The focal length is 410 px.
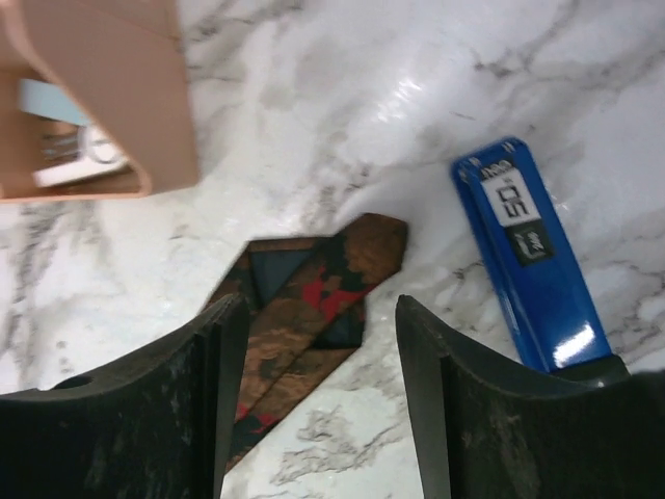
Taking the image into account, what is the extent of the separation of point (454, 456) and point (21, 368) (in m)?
0.313

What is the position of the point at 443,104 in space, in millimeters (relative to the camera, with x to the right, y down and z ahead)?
(47, -65, 179)

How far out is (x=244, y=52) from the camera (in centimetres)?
19.1

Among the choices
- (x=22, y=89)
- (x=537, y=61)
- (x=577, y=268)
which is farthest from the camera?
(x=22, y=89)

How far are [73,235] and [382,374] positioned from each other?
197mm

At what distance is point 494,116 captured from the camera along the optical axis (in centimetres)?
17.5

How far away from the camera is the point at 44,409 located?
46mm

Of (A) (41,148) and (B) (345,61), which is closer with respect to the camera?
(B) (345,61)

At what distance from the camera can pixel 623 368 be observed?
0.143 meters

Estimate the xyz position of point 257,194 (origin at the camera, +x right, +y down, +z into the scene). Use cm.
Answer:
(-4.0, -2.9, 20.7)

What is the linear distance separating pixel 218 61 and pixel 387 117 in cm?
8.6

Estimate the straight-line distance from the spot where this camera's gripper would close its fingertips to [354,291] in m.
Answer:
0.048

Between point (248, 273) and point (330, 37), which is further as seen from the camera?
point (248, 273)

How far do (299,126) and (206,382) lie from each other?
0.133 metres

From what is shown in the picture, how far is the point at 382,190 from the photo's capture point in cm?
19.4

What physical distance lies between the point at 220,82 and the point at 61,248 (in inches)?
5.64

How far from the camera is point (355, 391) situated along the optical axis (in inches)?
8.81

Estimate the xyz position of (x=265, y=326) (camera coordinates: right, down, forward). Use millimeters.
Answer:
(-36, 38, 210)

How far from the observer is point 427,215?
192 mm

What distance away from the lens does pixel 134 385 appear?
0.069m

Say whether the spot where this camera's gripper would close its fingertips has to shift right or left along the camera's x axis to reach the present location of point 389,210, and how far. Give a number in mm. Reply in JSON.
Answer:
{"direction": "right", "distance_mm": 31}

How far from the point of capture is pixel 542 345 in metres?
0.148

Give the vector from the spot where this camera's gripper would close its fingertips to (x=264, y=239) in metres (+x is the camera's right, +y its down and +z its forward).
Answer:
(-0.031, -0.026, 0.063)

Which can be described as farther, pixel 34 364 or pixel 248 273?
pixel 34 364

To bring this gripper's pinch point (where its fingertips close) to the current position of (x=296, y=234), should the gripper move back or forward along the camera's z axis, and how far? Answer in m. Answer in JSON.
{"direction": "forward", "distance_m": 0.059}

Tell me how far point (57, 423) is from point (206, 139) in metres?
0.179

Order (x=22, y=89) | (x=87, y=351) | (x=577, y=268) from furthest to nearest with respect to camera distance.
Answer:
(x=87, y=351) > (x=22, y=89) > (x=577, y=268)
